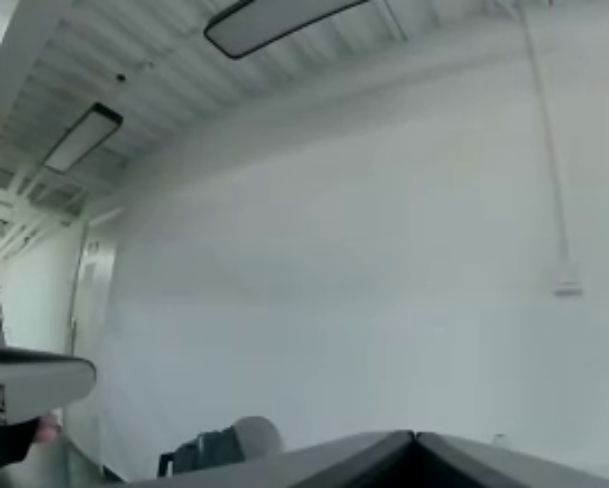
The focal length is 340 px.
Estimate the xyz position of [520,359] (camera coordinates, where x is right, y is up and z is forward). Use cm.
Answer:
(62.4, -34.9, 81.5)

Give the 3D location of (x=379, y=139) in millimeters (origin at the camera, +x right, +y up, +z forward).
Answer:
(302, 448, 1384)

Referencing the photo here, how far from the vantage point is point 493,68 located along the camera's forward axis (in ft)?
3.733

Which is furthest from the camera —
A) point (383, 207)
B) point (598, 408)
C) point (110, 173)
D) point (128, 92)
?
point (110, 173)

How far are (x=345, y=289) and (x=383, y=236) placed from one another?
9.95 inches

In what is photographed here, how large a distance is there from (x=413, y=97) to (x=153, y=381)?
2087mm

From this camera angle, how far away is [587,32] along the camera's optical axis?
0.912 meters

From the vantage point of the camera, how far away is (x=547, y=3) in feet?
3.413

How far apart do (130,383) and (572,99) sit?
2.830m

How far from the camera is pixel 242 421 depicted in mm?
1409

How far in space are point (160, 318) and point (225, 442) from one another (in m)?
0.952

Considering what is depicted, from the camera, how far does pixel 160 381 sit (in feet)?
6.321

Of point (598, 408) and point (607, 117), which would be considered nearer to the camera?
point (598, 408)

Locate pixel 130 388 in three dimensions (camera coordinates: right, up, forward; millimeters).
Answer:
(-1183, -907, 2139)

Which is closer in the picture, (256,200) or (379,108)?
(379,108)

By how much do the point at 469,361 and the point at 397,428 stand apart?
34.3cm

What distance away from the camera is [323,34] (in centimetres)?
157.7

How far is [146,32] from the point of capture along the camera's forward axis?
168.2 centimetres

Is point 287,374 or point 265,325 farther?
point 265,325

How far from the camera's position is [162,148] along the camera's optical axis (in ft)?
8.913

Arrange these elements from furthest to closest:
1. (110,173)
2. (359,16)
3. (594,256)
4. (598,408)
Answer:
(110,173), (359,16), (594,256), (598,408)

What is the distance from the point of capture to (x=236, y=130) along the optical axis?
6.890 feet

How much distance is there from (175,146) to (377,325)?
2128 mm
